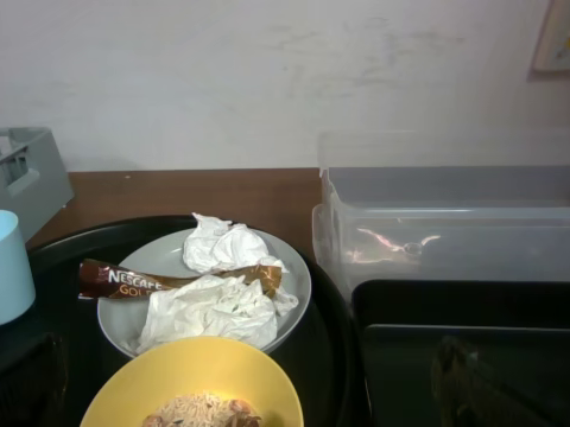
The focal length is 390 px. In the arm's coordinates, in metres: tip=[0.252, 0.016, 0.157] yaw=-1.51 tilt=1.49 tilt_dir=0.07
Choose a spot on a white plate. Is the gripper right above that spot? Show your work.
White plate: pixel (287, 275)
Where the gripper would land: below the picture
Gap right in the picture ≈ 0.029 m
Gap up in the picture ≈ 0.231 m
Picture right, in the arm's axes = (cos(yaw), sin(yaw)) = (cos(-1.51), sin(-1.51)) = (0.061, -0.998)
Picture up, in the arm's axes = (-sin(yaw), cos(yaw)) = (0.998, 0.061)
Move = gap right × picture right + gap up × picture up = 0.029 × (0.061, -0.998) + 0.231 × (0.998, 0.061) = (0.232, -0.015) m
Goal = tip + move = (0.252, 0.016) + (0.232, -0.015) = (0.484, 0.001) m
Length of the move = √(0.232² + (-0.015)²) = 0.232 m
Lined up (within 0.02 m)? 0.232 ≥ 0.02, so no
